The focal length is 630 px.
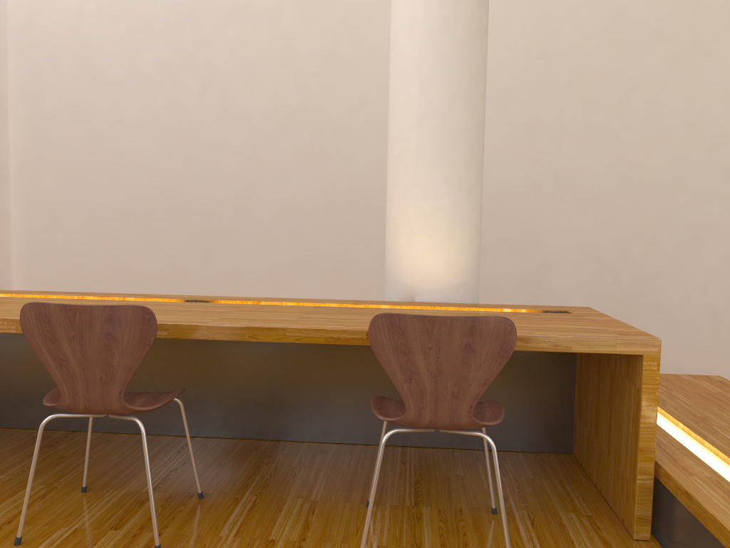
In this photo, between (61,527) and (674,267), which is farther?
(674,267)

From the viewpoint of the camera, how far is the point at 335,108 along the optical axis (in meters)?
4.37

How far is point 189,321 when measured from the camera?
1.98 meters

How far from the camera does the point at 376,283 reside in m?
4.43

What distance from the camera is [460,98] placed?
8.57 ft

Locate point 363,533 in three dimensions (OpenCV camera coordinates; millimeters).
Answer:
(-3, 703, 1715)

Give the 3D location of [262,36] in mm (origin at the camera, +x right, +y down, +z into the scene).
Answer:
(-707, -1642, 4367)

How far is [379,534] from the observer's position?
1.89 metres

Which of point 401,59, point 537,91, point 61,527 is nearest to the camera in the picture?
point 61,527

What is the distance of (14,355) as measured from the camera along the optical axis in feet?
9.05

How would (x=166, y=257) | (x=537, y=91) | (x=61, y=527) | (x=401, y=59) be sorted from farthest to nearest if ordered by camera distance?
(x=166, y=257) → (x=537, y=91) → (x=401, y=59) → (x=61, y=527)

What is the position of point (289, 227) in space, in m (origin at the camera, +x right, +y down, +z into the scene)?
(-0.53, -0.32, 4.45)

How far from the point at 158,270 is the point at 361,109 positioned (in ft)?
6.02

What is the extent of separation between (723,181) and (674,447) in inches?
112

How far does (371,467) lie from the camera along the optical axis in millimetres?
2425

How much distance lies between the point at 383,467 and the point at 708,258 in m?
3.01

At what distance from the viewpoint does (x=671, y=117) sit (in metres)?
4.20

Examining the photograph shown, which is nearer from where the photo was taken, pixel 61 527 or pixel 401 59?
pixel 61 527

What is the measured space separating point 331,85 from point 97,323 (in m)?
3.04

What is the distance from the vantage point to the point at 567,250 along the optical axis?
14.2 feet

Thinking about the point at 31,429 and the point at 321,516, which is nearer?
the point at 321,516

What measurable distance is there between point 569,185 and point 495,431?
225 centimetres

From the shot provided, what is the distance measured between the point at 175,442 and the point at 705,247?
3.58m
